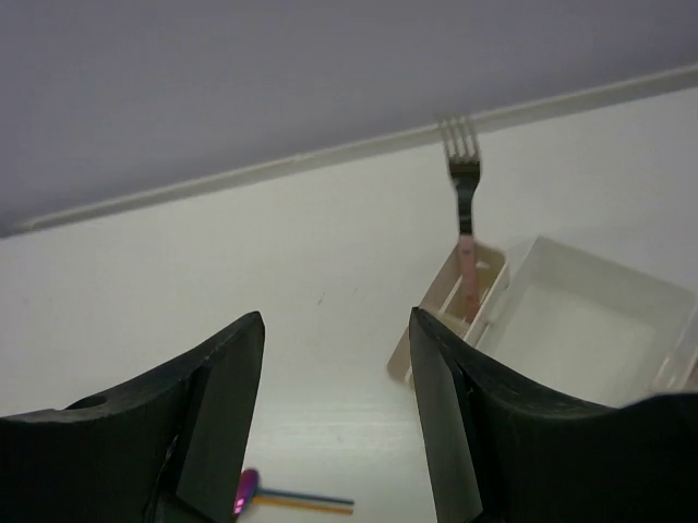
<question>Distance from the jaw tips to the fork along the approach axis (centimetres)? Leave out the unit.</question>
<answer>15.6</answer>
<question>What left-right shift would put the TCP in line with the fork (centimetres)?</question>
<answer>right: 8.3</answer>
